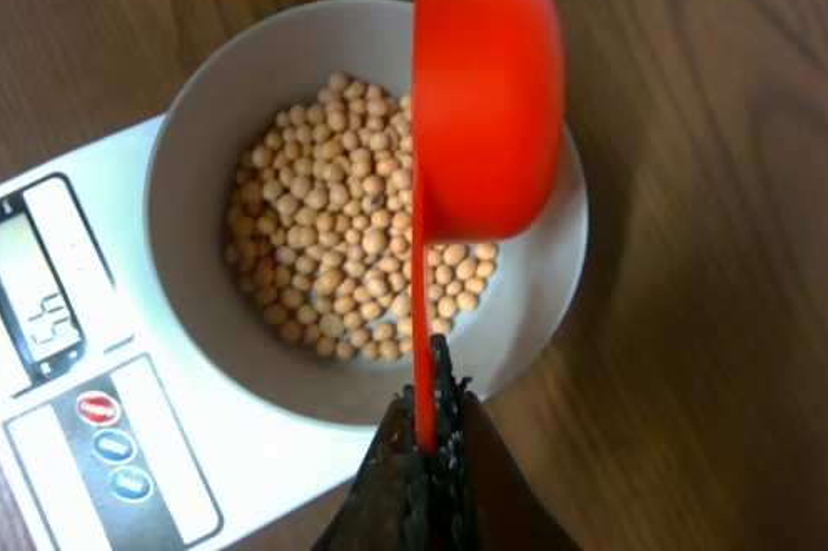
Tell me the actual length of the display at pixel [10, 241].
Approx. 5.1 cm.
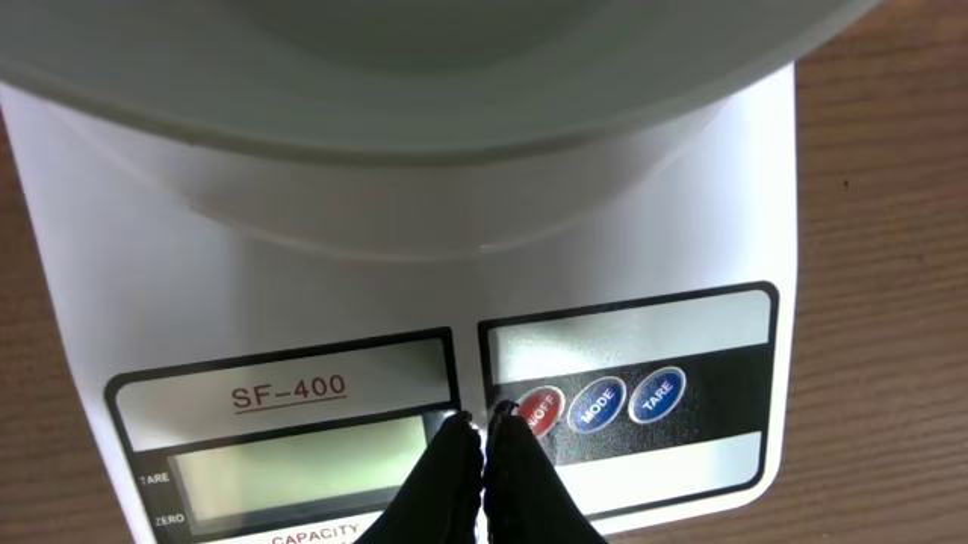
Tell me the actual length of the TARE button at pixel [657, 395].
Approx. 1.6 cm.
